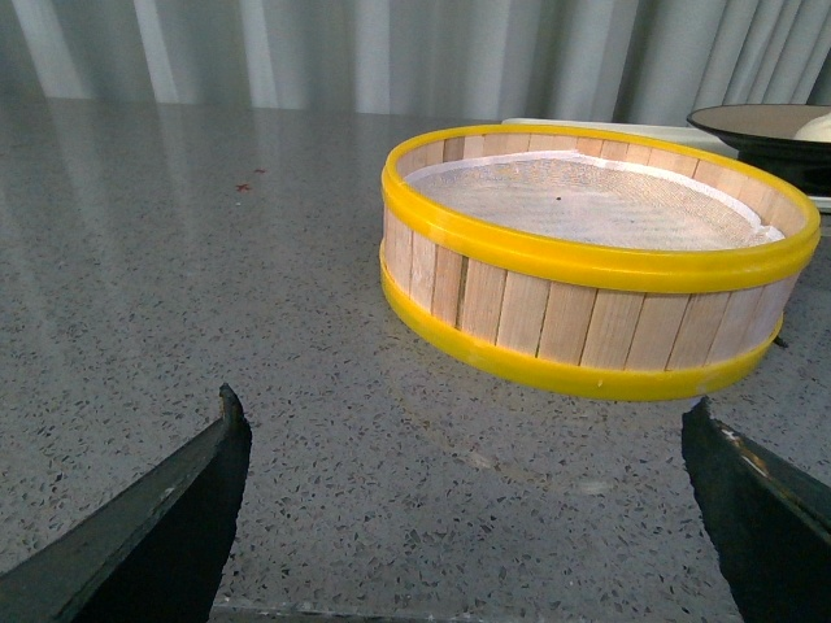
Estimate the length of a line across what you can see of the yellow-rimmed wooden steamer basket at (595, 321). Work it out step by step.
Actual size: about 18.2 cm
Edges: (385, 230), (790, 294)
Size in the image = sqrt((790 - 385)^2 + (294 - 230)^2) = 410 px
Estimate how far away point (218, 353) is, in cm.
23.5
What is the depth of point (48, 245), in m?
0.324
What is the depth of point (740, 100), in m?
0.693
